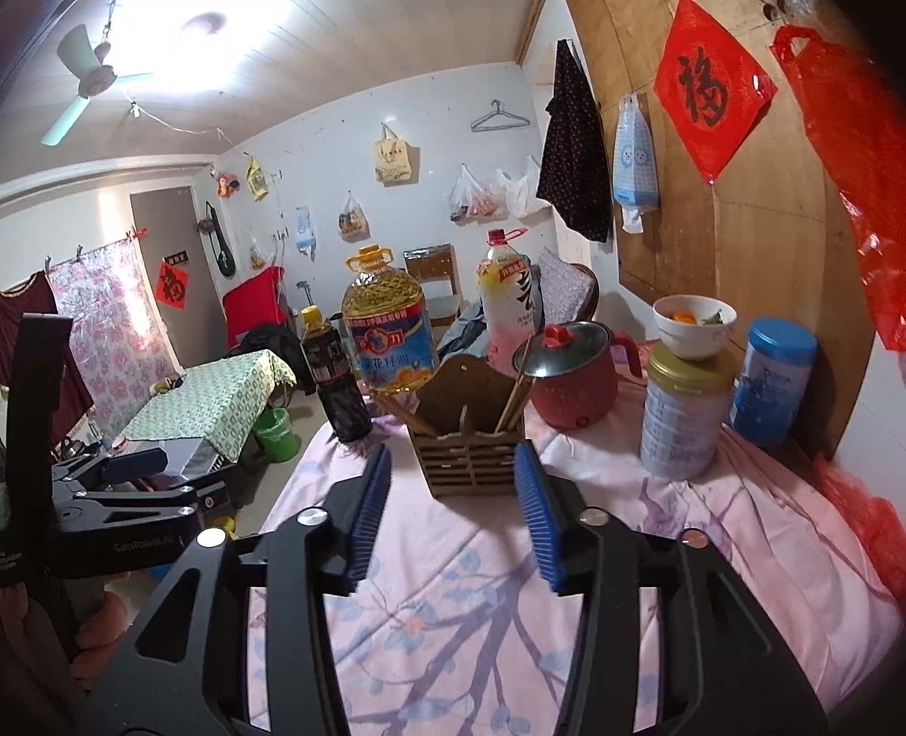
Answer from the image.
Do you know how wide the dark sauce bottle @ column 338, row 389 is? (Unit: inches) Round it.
3
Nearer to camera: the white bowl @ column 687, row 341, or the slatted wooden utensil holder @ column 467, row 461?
white bowl
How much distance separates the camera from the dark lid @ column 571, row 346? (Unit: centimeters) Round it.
53
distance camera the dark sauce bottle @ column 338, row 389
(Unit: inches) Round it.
24
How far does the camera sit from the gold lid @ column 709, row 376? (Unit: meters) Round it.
0.34
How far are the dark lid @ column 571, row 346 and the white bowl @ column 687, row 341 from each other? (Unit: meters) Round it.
0.20
